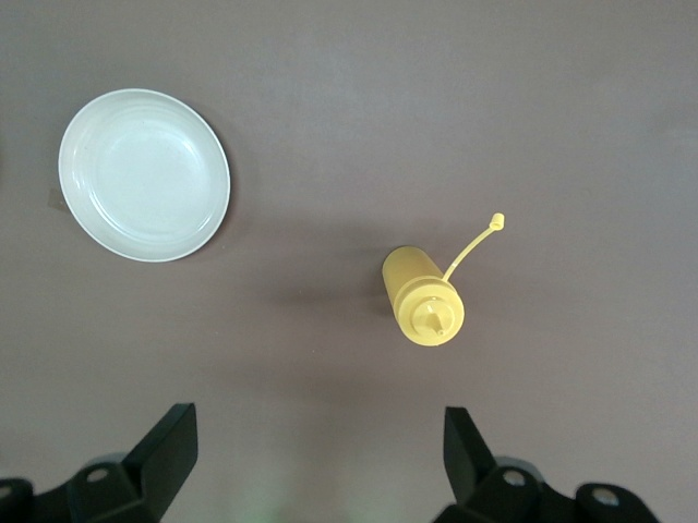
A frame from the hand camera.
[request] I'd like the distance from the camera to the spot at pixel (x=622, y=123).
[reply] 504 millimeters
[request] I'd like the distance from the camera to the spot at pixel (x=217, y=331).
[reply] 564 millimeters
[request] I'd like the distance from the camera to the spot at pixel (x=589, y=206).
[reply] 528 millimeters
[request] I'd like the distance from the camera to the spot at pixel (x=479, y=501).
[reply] 96 millimeters
